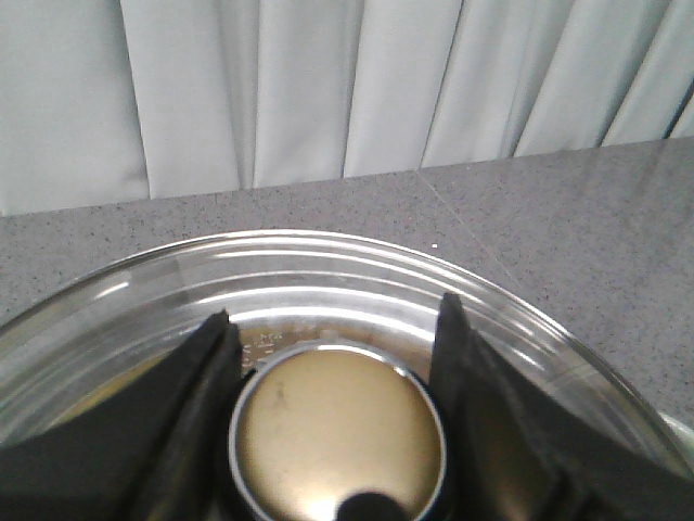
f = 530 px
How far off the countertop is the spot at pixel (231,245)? 0.160 m.
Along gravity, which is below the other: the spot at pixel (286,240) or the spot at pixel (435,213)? The spot at pixel (435,213).
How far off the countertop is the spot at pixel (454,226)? 0.000 m.
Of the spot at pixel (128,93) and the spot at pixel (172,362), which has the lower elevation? The spot at pixel (128,93).
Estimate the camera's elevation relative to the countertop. 0.288 m.
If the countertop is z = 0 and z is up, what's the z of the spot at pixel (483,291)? 0.162 m.
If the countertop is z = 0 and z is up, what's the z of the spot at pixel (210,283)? 0.148 m.
